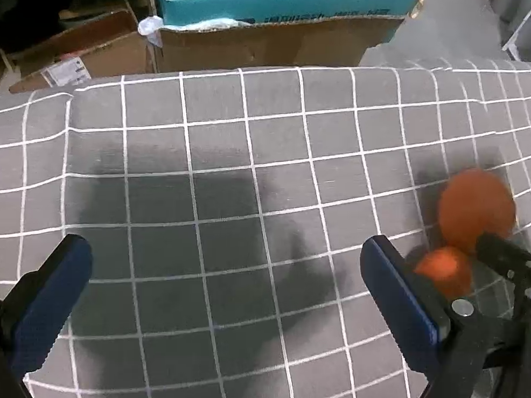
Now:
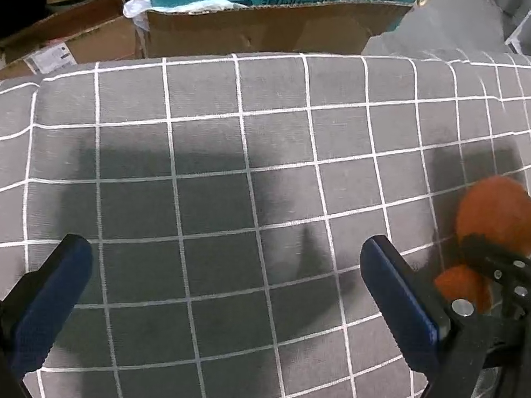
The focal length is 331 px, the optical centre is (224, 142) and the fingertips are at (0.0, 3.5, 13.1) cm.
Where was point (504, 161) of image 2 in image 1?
[488, 159]
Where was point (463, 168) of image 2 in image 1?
[446, 165]
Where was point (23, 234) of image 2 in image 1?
[61, 220]
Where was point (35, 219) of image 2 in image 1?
[71, 208]
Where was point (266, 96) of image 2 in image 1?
[267, 103]
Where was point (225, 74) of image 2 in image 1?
[232, 85]
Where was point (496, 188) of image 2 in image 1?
[474, 180]
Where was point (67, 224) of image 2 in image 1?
[99, 212]
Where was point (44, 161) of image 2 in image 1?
[78, 159]
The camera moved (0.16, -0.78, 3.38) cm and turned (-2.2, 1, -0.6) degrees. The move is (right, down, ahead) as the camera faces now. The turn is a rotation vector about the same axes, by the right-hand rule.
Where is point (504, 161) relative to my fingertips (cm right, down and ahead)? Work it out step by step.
Match in image 1: (488, 159)
Lens distortion: too large to triangulate
Depth ≈ 20.0 cm
Right of the camera ≈ 23.1 cm
Down from the camera ≈ 1.6 cm
Offset = (right, down, depth) − fingertips = (23.1, 1.6, 20.0) − (0.0, 3.5, 13.1) = (23.1, -1.9, 6.9) cm
Between the fingers? no
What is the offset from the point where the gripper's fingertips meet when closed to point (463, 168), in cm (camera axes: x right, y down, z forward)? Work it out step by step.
Match in image 1: (446, 165)
Lens distortion: too large to triangulate
Depth ≈ 19.8 cm
Right of the camera ≈ 17.7 cm
Down from the camera ≈ 2.0 cm
Offset = (right, down, depth) − fingertips = (17.7, 2.0, 19.8) − (0.0, 3.5, 13.1) = (17.7, -1.5, 6.7) cm
Between the fingers? no
